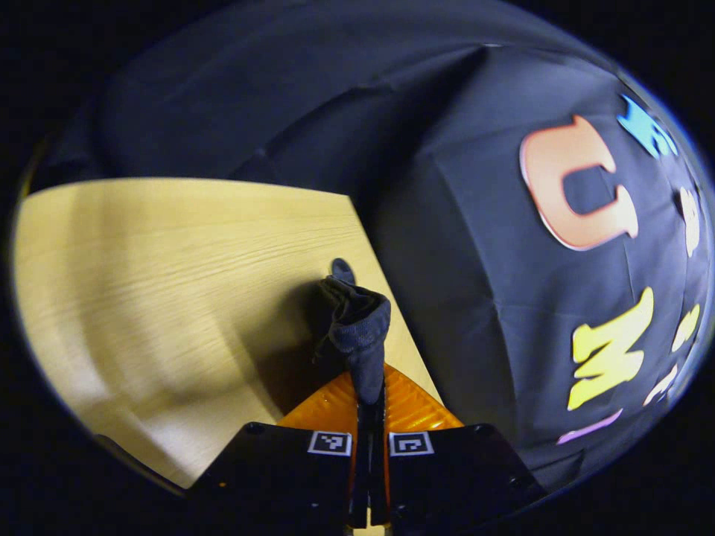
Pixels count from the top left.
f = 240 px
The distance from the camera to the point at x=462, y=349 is 43.5 centimeters.
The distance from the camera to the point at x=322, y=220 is 32.3 centimeters.
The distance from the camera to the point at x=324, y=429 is 7.2 centimeters.
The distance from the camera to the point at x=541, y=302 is 36.2 centimeters.
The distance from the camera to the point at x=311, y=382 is 18.6 centimeters.
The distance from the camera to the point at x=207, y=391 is 10.7 centimeters.
